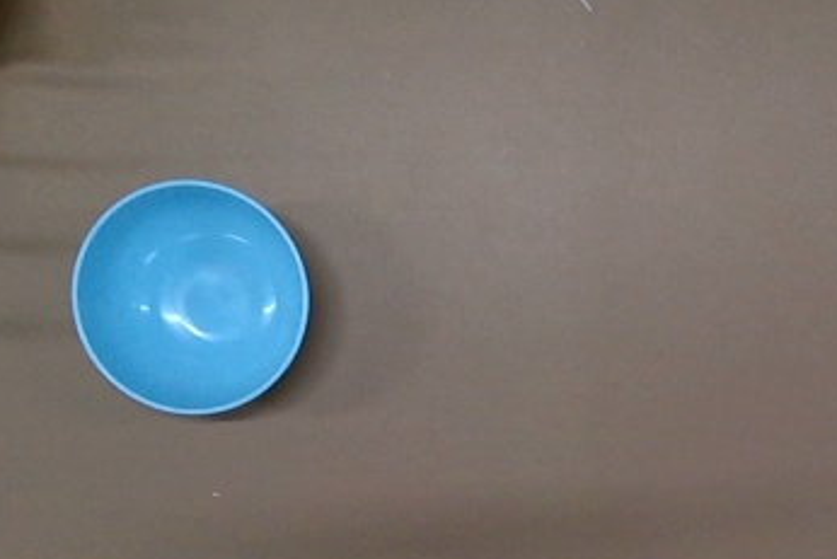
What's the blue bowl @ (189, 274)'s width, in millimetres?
About 134 millimetres
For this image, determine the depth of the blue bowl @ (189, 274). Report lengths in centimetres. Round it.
About 57 centimetres
